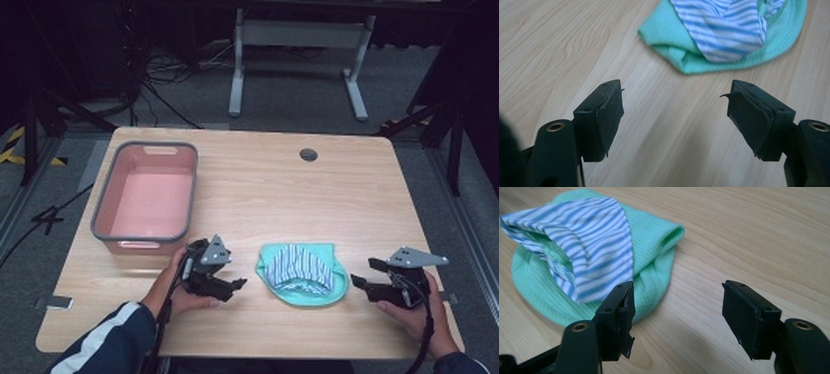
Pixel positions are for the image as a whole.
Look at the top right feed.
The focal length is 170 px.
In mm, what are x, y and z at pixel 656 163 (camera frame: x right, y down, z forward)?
(-5, 50, 122)

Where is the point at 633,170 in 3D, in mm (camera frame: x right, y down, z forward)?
(-22, 54, 120)

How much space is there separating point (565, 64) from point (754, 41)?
16.9 centimetres

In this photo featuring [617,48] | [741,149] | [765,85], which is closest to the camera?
[741,149]

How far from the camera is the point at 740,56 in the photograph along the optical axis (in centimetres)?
15.0

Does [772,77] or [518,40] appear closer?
[772,77]

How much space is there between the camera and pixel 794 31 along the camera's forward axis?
0.168m

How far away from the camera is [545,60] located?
16.5cm

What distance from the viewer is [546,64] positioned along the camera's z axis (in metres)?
0.163

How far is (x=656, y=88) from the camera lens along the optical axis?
149mm

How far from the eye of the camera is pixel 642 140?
0.423ft

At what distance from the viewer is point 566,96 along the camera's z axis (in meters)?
0.147

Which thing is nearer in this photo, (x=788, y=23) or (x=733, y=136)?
(x=733, y=136)

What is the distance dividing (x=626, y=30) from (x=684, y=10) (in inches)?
2.49

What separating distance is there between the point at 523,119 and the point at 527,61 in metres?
0.062

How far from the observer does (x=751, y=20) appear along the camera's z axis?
0.487 ft

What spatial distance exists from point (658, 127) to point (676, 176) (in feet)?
0.121
